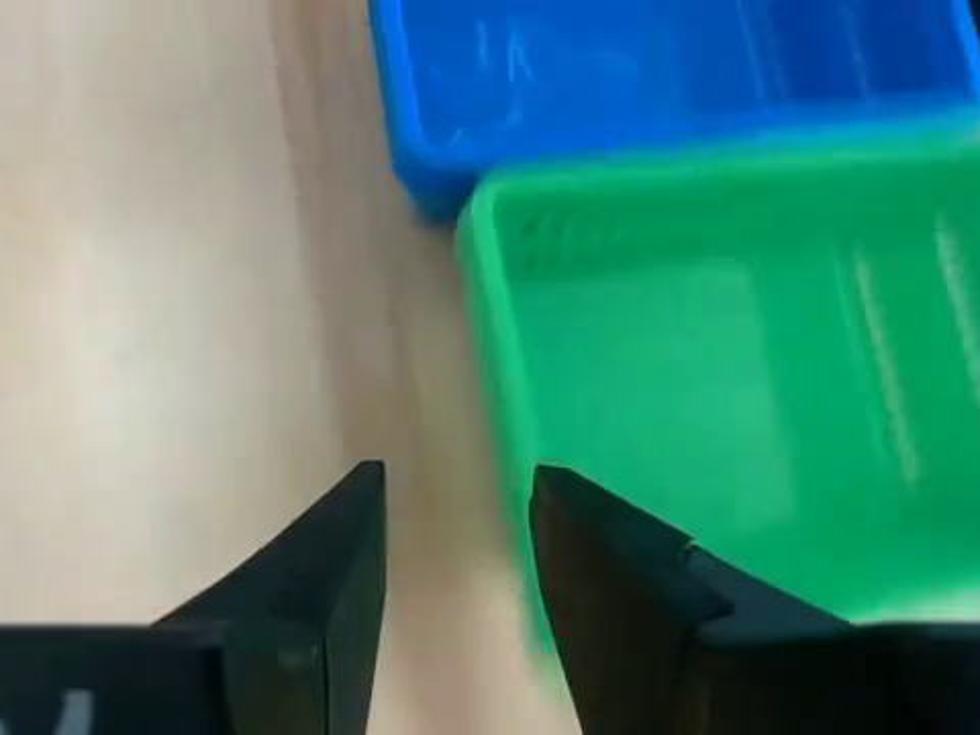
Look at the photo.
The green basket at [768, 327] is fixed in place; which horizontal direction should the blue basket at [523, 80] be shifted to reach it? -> right
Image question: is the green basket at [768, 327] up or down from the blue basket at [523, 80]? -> down
